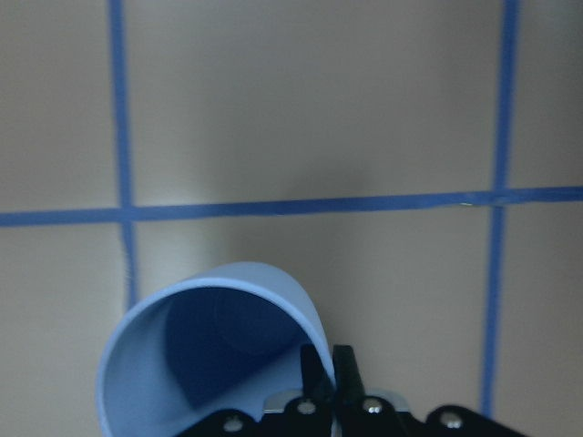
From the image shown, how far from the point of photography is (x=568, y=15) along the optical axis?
26.2cm

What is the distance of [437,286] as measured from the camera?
0.282m

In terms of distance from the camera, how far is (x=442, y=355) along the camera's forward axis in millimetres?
287

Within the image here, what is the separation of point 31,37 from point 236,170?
15.3 centimetres

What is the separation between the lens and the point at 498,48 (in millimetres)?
264

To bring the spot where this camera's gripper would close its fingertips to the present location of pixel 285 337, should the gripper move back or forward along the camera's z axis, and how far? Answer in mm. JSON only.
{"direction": "forward", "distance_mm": 83}

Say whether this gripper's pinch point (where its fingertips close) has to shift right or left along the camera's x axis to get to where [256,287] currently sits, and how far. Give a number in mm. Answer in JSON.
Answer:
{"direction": "left", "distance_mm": 25}

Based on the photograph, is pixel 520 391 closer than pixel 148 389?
No

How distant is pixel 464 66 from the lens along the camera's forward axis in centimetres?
26.5

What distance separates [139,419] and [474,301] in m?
0.220

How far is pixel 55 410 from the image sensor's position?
0.966 feet

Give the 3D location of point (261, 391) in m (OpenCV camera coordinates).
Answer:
(-0.015, 0.083, 0.204)

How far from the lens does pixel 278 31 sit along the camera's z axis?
0.866 ft

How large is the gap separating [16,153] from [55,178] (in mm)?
29

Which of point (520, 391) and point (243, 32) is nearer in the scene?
point (243, 32)

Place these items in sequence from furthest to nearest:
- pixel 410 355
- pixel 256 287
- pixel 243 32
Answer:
pixel 410 355 > pixel 243 32 > pixel 256 287

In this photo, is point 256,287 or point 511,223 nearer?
point 256,287

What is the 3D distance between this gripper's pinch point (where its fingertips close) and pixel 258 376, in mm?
69

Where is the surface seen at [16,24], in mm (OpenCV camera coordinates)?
(-175, -124, 264)

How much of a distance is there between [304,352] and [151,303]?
0.056m

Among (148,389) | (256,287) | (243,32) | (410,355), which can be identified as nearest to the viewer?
(256,287)

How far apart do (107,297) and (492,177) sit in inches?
10.48

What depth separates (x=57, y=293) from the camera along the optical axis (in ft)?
0.934

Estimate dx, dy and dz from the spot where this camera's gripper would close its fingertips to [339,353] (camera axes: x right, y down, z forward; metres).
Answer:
(0.004, -0.010, -0.011)

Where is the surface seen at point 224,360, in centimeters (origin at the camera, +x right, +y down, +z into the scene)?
(-3.7, 7.5, 22.4)

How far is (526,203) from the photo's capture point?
27.5 cm

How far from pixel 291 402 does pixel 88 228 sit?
0.216 metres
